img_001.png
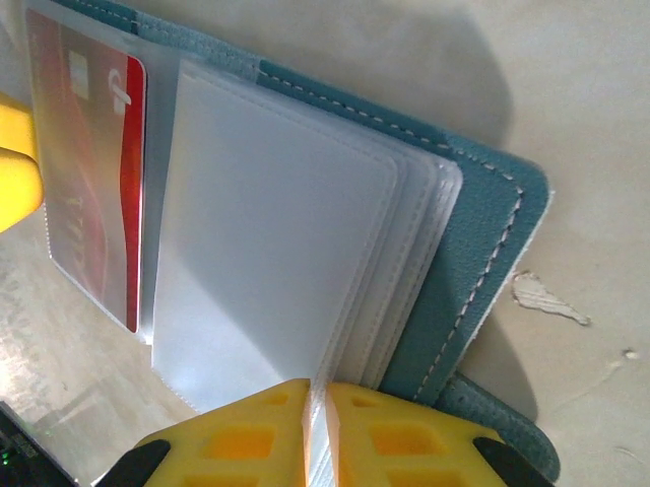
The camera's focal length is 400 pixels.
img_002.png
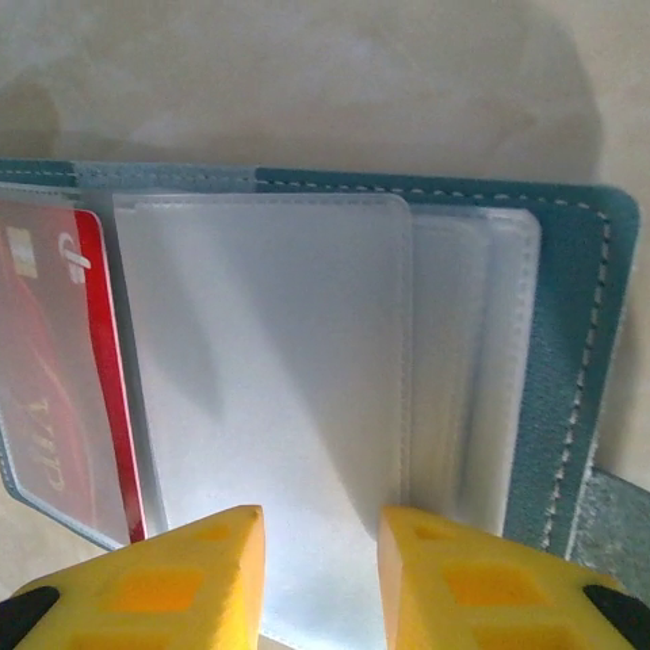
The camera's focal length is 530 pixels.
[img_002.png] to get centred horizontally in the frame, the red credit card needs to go right.
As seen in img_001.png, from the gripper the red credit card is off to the left.
